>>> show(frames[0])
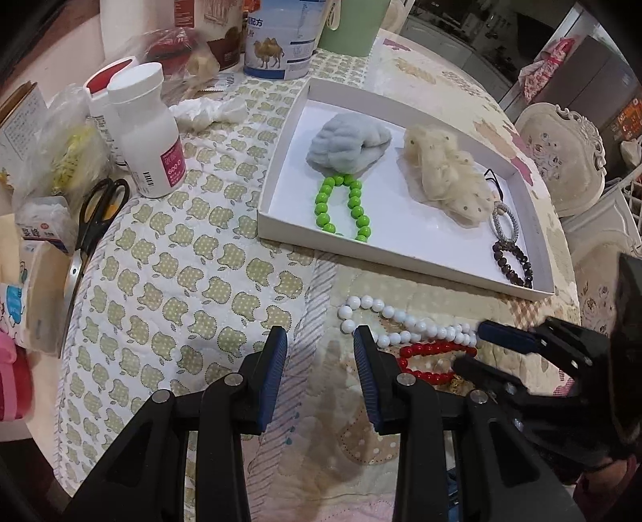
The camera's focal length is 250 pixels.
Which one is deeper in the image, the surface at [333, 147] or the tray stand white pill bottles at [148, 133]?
surface at [333, 147]
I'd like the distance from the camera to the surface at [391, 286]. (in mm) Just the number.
189
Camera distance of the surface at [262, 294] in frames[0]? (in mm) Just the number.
166
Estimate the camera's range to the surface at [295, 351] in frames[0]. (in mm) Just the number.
158
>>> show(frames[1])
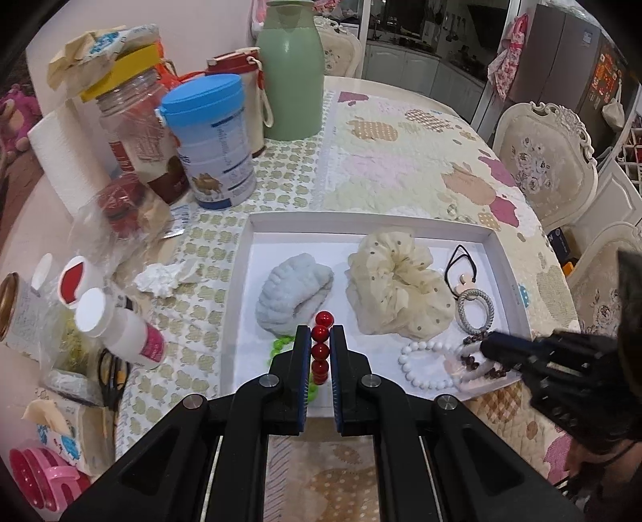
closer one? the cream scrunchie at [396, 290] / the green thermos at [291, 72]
cream scrunchie
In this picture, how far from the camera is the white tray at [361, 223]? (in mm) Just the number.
295
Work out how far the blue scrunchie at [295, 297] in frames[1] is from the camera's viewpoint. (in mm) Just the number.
213
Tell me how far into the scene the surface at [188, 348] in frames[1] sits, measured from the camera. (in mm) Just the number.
225
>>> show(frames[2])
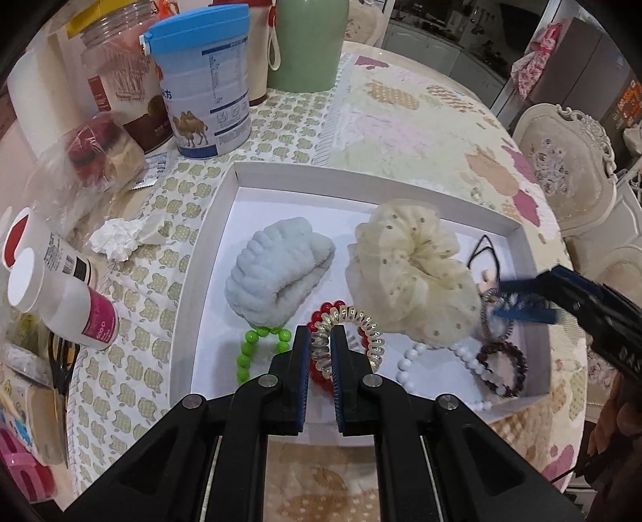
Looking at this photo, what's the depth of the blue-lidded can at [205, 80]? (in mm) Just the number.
159
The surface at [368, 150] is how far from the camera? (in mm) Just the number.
279
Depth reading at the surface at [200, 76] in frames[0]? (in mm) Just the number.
203
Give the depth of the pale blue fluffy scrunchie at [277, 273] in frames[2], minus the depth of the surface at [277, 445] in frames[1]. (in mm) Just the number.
-35
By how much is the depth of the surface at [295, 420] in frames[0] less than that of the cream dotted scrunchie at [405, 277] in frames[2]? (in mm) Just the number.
30
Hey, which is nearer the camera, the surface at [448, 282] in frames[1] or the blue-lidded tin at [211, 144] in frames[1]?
blue-lidded tin at [211, 144] in frames[1]
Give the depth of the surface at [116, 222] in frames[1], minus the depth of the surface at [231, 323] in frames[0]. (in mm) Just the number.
80
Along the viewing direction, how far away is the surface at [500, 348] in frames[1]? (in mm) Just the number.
144
